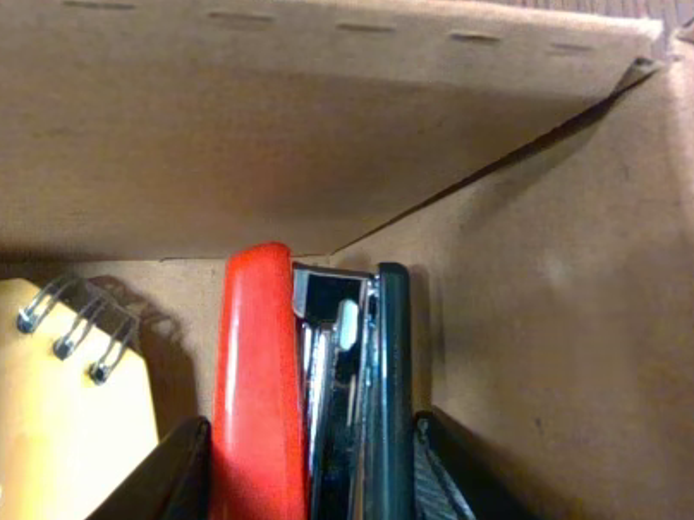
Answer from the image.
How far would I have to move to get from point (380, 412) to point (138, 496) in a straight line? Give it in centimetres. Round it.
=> 3
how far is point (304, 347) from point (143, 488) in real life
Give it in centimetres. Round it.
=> 3
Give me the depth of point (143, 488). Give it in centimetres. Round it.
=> 7
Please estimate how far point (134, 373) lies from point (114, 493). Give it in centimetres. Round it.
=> 5
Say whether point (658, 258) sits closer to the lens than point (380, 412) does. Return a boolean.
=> True
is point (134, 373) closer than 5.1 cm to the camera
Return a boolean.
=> False
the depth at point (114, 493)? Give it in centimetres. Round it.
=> 7
